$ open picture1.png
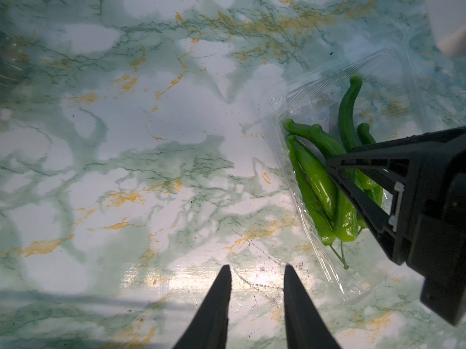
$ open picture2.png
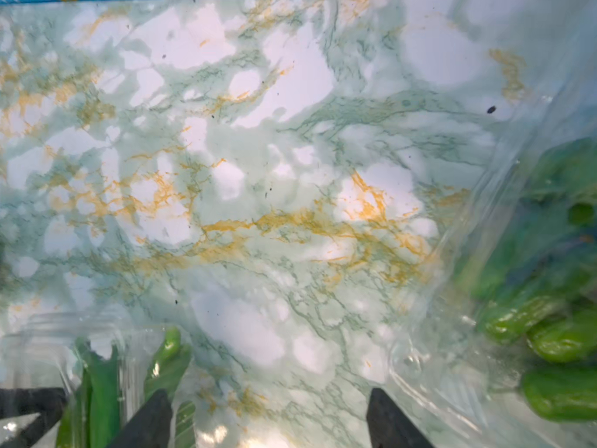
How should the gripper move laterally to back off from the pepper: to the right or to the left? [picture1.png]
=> Left.
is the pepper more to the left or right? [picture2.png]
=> Right.
